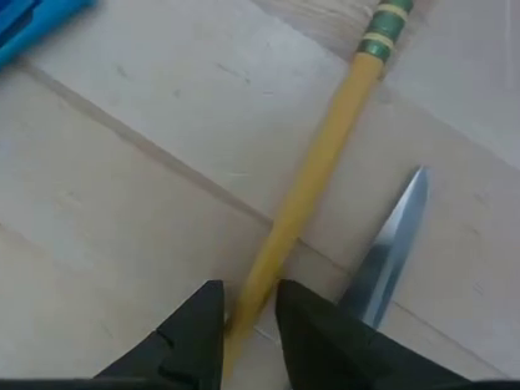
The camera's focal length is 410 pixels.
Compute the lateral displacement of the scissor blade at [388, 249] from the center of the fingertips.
35 mm right.
